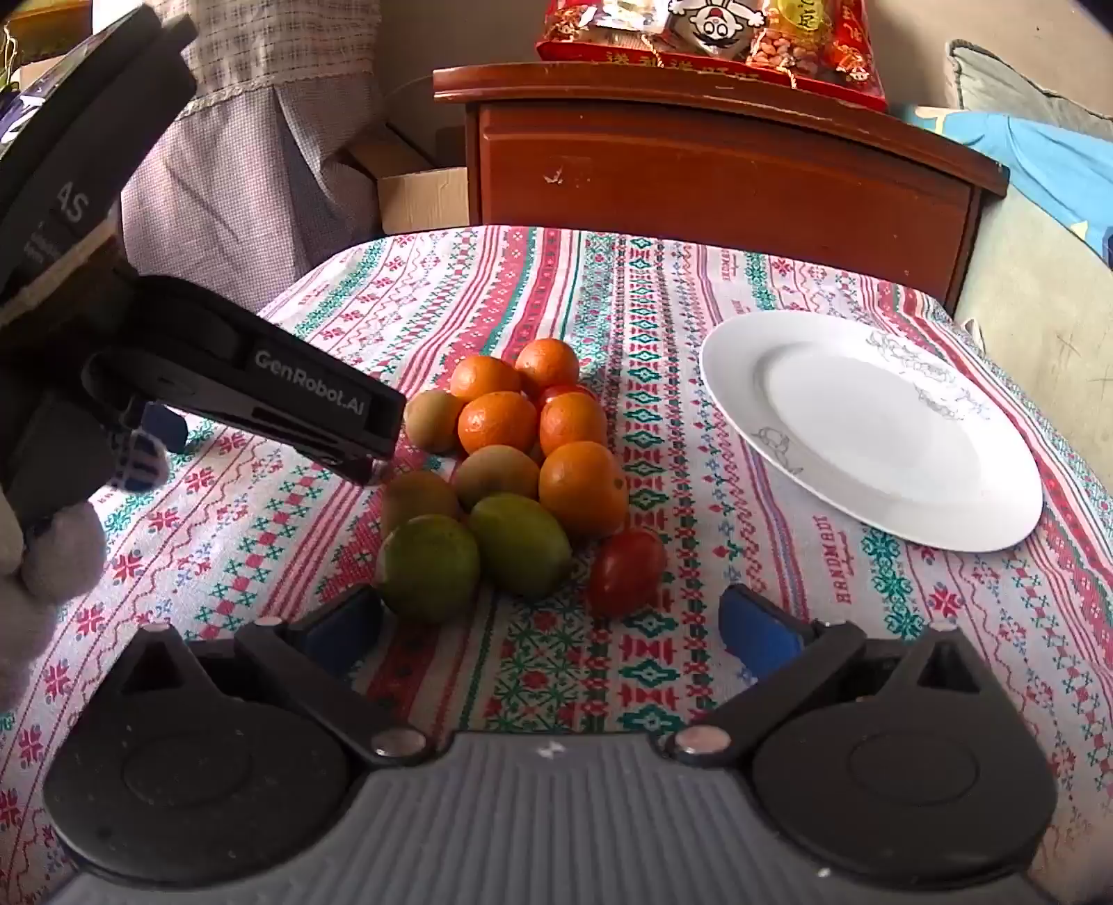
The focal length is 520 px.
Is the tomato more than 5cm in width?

no

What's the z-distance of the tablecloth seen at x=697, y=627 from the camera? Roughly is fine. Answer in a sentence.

The distance from the camera to the tablecloth is 15cm.

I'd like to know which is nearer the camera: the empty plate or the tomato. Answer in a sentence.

Looking at the empty plate and the tomato, what sits nearer the lens is the tomato.

